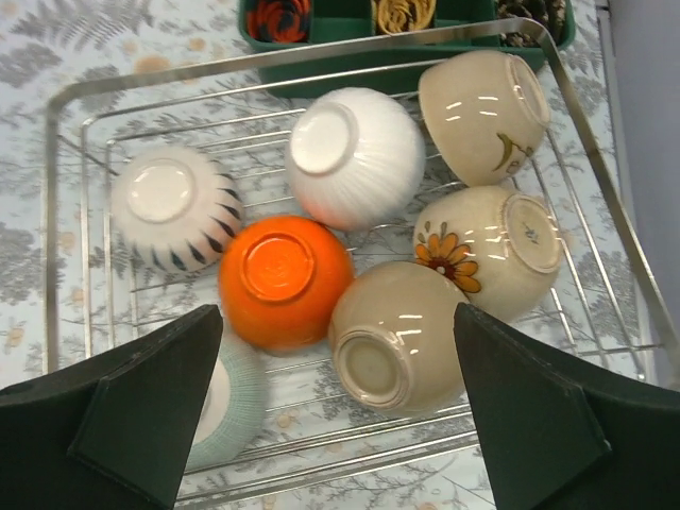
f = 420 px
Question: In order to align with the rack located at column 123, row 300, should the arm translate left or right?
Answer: left

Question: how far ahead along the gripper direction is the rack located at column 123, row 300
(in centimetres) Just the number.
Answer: 13

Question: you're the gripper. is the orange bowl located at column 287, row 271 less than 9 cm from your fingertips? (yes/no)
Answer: no

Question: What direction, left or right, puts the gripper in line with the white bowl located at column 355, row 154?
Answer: right

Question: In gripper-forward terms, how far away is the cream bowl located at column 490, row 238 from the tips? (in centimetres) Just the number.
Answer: 11

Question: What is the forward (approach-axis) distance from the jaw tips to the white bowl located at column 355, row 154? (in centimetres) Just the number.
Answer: 16

